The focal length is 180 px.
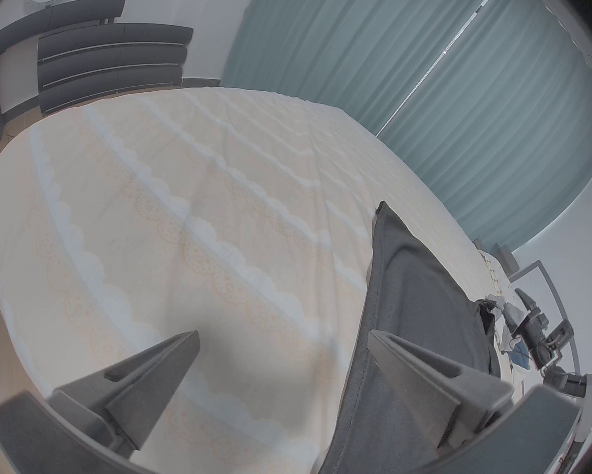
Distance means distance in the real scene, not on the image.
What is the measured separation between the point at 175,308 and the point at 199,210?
79 mm

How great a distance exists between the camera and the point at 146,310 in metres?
0.079

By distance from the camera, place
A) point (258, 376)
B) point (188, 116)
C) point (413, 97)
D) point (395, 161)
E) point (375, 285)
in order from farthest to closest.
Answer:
point (413, 97)
point (395, 161)
point (188, 116)
point (375, 285)
point (258, 376)

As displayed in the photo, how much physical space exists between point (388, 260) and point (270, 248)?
0.156 meters

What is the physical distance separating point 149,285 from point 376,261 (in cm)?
21.8

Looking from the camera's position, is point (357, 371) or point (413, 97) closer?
point (357, 371)

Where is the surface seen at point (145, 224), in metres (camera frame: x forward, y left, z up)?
(0.105, 0.105, 0.010)

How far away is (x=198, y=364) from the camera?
0.079 metres

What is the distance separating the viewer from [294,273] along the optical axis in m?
0.148

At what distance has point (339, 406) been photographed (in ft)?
0.328

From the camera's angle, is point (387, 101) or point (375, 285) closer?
point (375, 285)

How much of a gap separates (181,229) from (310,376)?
137mm

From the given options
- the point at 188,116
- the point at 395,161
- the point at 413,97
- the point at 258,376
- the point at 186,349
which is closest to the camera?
the point at 186,349

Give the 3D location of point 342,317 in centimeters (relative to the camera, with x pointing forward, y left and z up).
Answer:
(14.8, -4.1, -6.8)

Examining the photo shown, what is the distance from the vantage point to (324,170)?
0.296 m

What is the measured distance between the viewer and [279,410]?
0.275 ft

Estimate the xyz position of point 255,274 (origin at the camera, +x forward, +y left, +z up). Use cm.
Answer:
(13.0, 3.0, -2.7)

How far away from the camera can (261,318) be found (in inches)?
4.48

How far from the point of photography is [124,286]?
7.9cm

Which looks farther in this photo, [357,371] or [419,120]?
[419,120]

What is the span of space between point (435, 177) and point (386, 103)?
69.5cm

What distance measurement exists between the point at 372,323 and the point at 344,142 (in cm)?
49.0

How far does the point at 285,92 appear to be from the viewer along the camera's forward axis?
1409 mm
